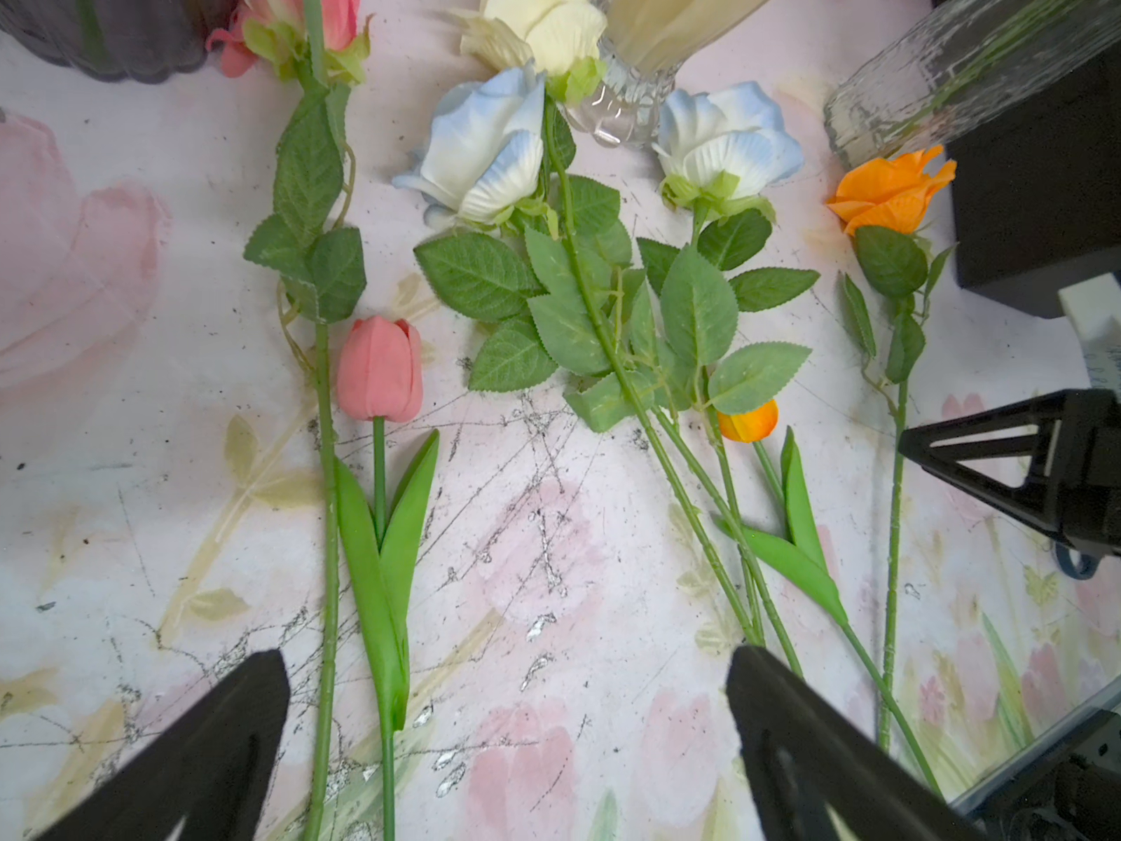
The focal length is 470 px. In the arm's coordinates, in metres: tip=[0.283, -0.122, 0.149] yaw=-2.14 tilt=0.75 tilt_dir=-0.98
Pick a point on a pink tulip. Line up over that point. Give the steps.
Pink tulip: pixel (380, 368)
Where the gripper would land: (411, 591)
Offset right in the image ≈ -0.021 m
Offset up in the image ≈ 0.086 m
Image right, in the arm's axes = (cos(yaw), sin(yaw)) = (cos(-2.14), sin(-2.14)) = (-0.539, -0.842)
Image up, in the arm's axes = (-sin(yaw), cos(yaw)) = (0.842, -0.539)
Move = offset right × image right + offset up × image up = -0.021 × (-0.539, -0.842) + 0.086 × (0.842, -0.539) = (0.084, -0.029) m
New position = tip + move = (0.283, -0.122) + (0.084, -0.029) = (0.367, -0.151) m
Distance to move = √(0.084² + (-0.029)²) = 0.089 m
Already lined up (within 0.02 m)? 0.089 ≥ 0.02, so no
